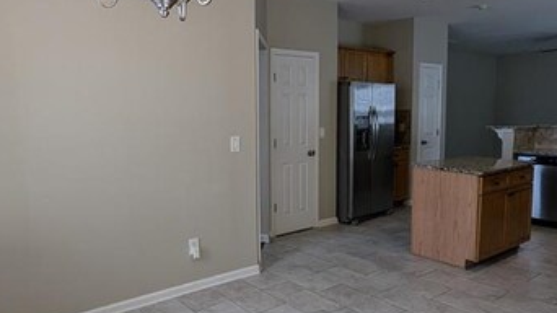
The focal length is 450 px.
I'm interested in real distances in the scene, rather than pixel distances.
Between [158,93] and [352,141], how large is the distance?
2819 mm

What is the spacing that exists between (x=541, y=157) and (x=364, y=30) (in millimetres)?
2886

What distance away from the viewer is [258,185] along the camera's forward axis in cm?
375

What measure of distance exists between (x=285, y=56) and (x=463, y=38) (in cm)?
482

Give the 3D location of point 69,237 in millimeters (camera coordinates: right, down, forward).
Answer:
(-1329, 508, 2737)

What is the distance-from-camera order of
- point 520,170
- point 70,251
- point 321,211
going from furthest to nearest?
point 321,211 > point 520,170 > point 70,251

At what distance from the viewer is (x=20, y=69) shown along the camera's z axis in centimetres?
247

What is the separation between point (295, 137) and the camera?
16.3 ft

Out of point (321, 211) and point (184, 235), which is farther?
point (321, 211)

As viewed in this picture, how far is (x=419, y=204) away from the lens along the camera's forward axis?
4247mm

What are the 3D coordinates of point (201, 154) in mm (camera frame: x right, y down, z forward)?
(-592, -21, 3324)

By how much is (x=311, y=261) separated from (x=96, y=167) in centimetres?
217

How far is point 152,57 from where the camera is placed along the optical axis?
9.81ft

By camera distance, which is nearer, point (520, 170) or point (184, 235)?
point (184, 235)

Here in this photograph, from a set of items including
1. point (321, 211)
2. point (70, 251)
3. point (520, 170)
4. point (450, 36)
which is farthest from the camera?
point (450, 36)

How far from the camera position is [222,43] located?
3.37 metres

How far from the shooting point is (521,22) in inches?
264

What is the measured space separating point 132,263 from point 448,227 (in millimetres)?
2686

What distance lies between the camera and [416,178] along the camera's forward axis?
13.9 feet

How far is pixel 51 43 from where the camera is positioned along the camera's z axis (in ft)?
8.40

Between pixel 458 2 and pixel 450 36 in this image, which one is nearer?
pixel 458 2

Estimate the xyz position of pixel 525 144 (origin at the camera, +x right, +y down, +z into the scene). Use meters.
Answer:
(3.04, -0.16, 5.79)

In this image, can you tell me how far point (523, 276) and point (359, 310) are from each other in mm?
1621
